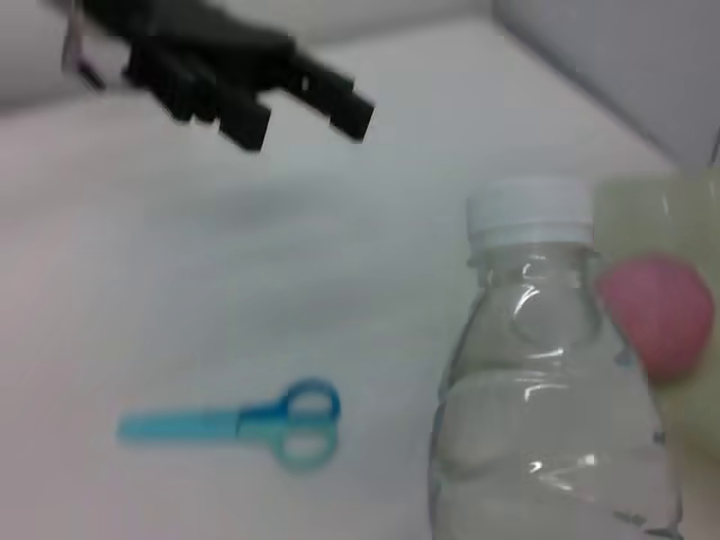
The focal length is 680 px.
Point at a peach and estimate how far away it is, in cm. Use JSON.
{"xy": [653, 309], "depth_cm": 34.9}
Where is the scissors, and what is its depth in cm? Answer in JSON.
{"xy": [242, 422], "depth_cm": 37.3}
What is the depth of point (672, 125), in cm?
54.4
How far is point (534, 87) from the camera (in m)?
0.659
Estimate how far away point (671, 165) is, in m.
0.543
